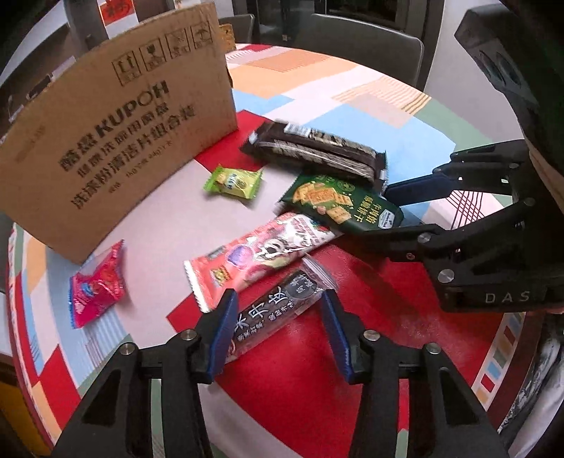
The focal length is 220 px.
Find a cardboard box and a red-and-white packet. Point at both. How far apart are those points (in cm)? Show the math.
Cardboard box: at (147, 99), depth ≈ 11.6 cm
Red-and-white packet: at (233, 266), depth ≈ 13.6 cm
Difference in the image plane ≈ 14.3 cm
Depth difference = 13.6 - 11.6 = 2.0 cm
Total distance = sqrt(difference in the image plane^2 + depth difference^2) = sqrt(14.3^2 + 2.0^2) = 14.4 cm
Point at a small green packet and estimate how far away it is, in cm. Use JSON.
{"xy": [343, 205], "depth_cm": 14.3}
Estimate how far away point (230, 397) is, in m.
0.106
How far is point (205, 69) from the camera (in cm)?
13.3
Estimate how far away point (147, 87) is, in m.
0.109
